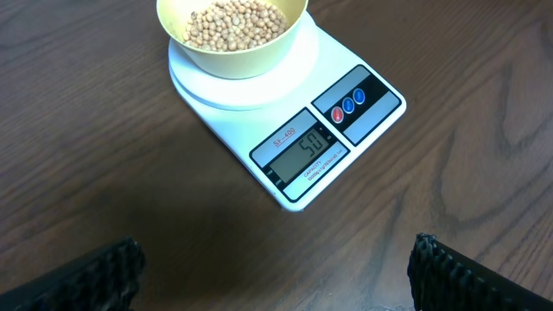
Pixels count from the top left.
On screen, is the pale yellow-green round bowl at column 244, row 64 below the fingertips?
no
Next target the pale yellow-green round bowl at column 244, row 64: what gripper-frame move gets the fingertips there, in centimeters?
left 2.5, up 4.1, forward 15.2
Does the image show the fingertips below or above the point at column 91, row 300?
above
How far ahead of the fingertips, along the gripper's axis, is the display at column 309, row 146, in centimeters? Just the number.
14.4
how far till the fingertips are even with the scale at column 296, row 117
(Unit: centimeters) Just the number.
16.2
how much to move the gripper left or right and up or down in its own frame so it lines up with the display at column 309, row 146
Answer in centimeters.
right 2.7, down 2.4
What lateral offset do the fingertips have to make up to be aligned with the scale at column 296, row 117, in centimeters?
right 1.6
